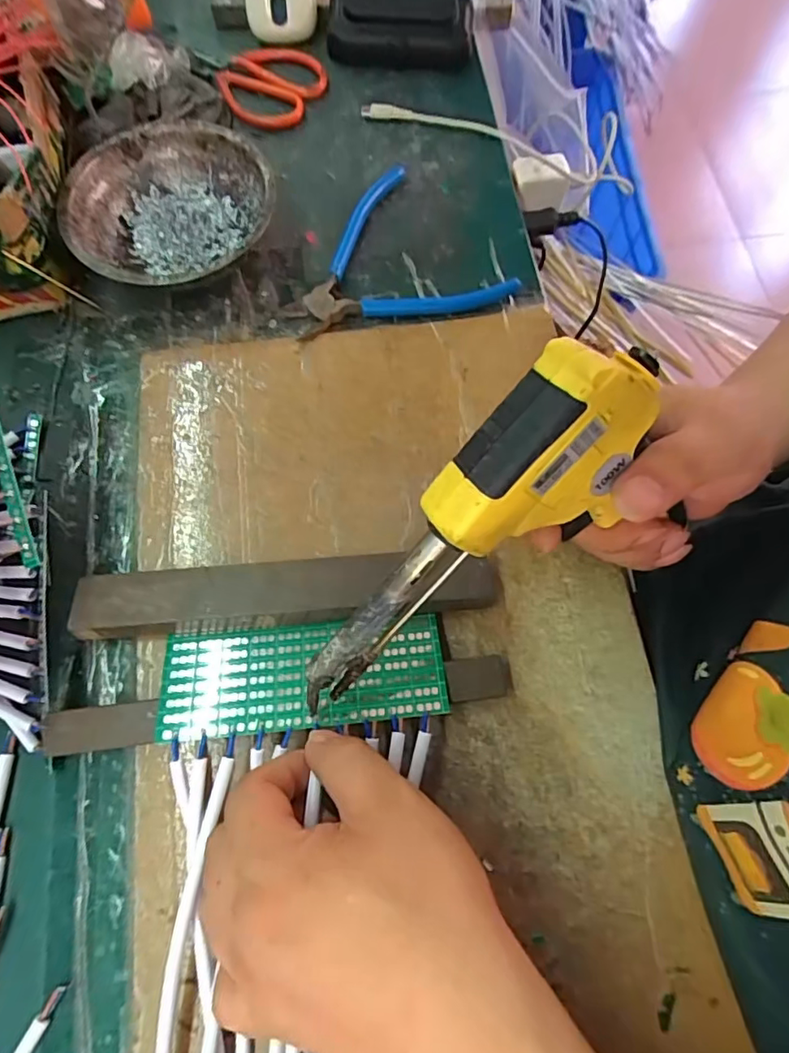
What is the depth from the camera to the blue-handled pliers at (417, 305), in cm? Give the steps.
Opposite edges: (380, 176), (510, 302)
Actual span across the line of sight ≈ 12.1 cm
Apparent span = √((510 - 380)² + (302 - 176)²) = 181 px
Focal length ≈ 550 px
Distance from the camera = focal length × actual span / apparent span = 550 × 12.1 / 181 = 36.8 cm
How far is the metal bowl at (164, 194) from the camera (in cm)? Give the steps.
Opposite edges: (57, 202), (274, 202)
Actual span across the line of sight ≈ 13.9 cm
Apparent span = 274 - 57 = 217 px
Distance from the camera = focal length × actual span / apparent span = 550 × 13.9 / 217 = 35.2 cm
